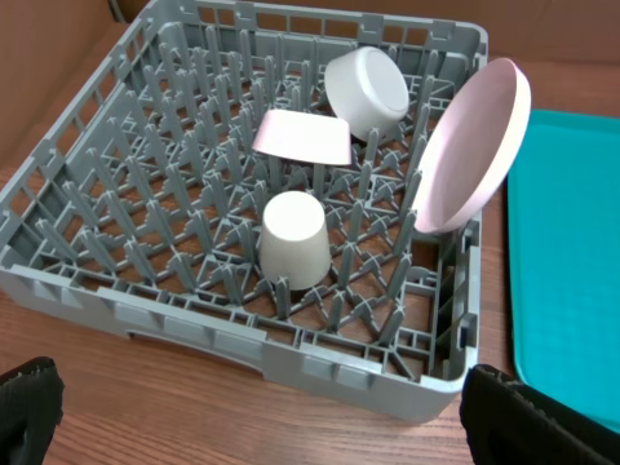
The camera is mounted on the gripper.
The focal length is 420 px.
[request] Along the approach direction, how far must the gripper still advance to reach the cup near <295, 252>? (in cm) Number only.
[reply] 27.2
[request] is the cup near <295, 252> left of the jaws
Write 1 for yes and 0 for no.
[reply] 0
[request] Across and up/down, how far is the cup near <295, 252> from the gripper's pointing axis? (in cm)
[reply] right 2.9; down 11.5
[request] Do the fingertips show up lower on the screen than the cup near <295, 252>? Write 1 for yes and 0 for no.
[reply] 1
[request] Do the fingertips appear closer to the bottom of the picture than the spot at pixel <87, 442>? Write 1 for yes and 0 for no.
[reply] 0
